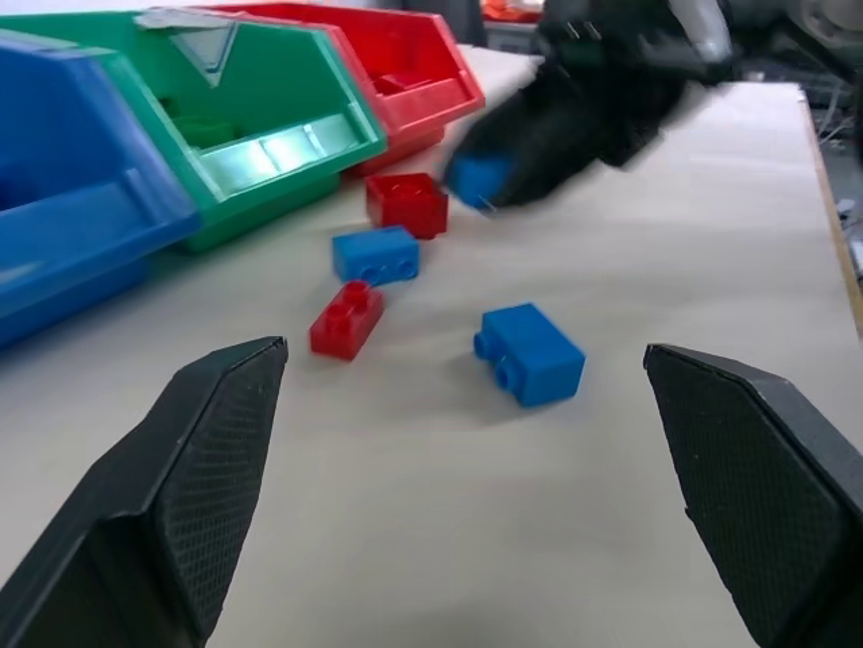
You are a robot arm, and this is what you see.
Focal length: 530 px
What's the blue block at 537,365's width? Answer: 2.7 centimeters.
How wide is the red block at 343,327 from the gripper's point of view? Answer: 1.7 centimeters.
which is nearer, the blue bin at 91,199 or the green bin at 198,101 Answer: The blue bin.
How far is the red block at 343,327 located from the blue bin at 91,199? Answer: 9.2 centimeters.
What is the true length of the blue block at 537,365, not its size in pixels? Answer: 3.9 centimeters.
